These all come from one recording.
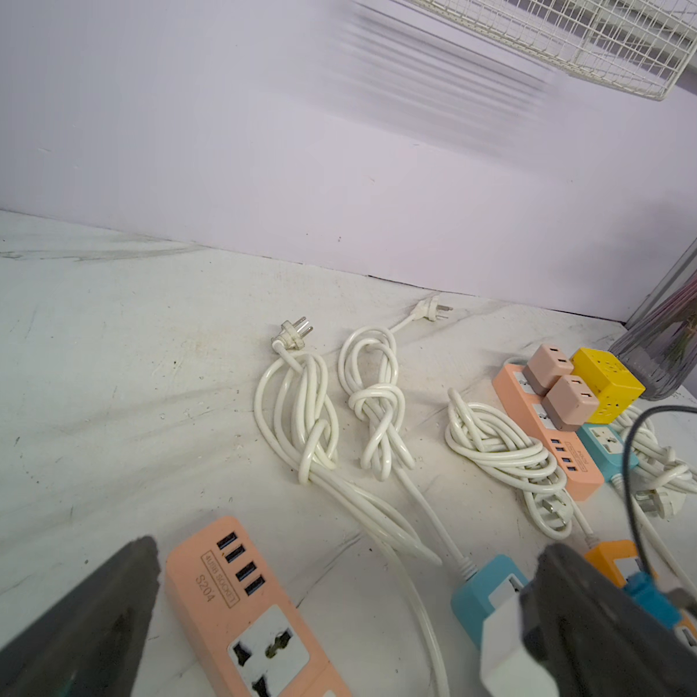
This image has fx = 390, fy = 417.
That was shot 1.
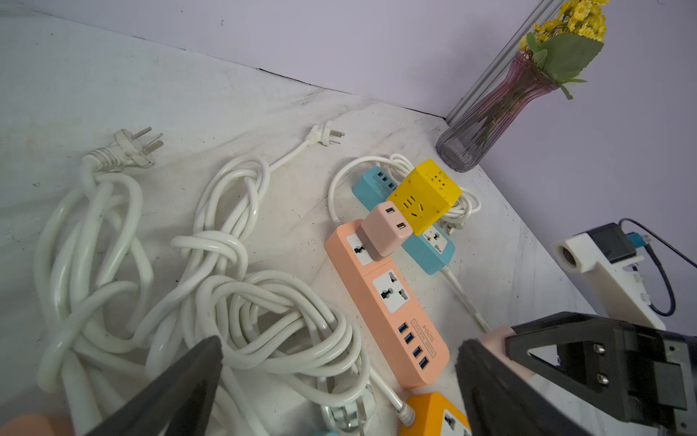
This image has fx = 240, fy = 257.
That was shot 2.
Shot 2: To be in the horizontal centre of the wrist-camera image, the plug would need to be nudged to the right.
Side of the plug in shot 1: right.
